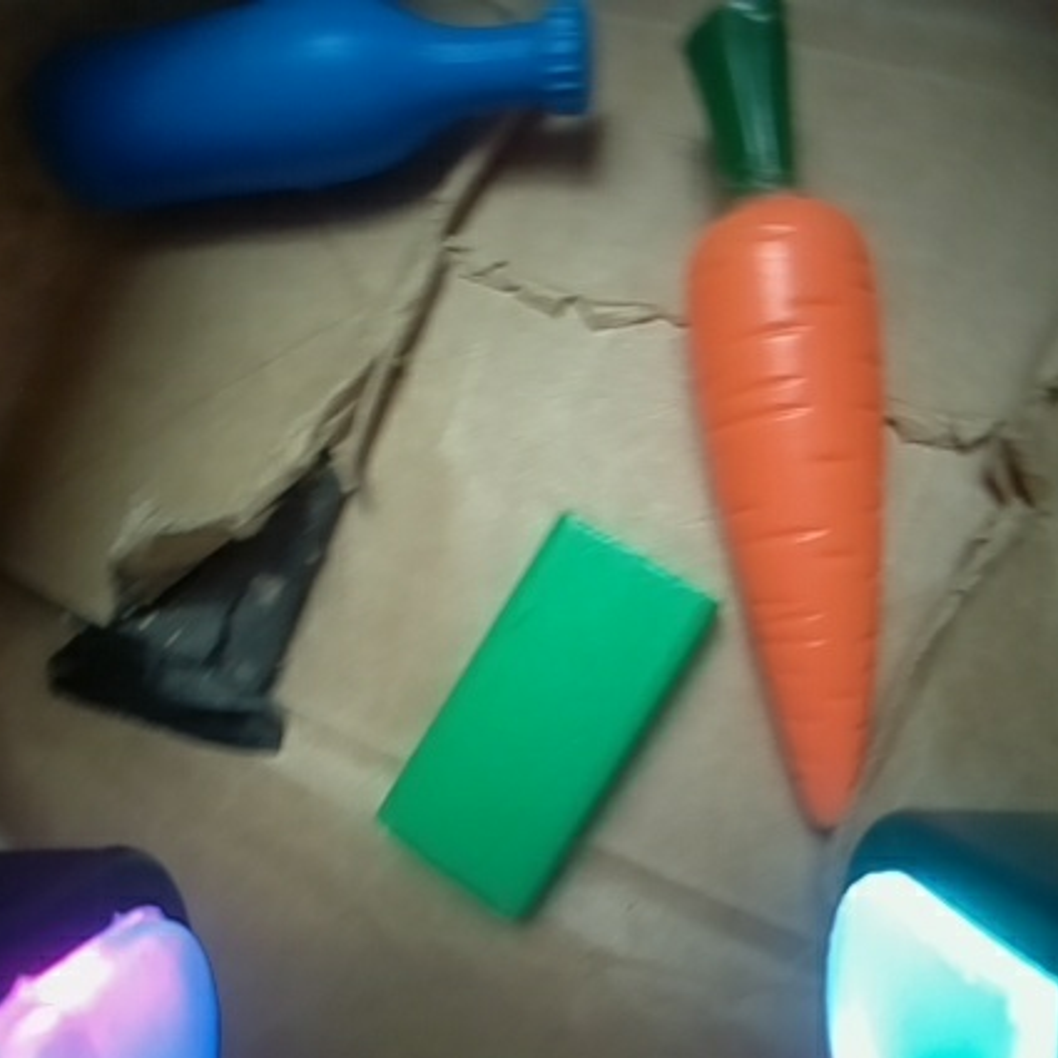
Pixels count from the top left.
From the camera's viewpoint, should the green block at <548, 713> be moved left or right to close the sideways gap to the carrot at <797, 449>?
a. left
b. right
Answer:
b. right
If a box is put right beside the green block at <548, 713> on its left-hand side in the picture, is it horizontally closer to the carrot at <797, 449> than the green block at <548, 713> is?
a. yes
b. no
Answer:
b. no
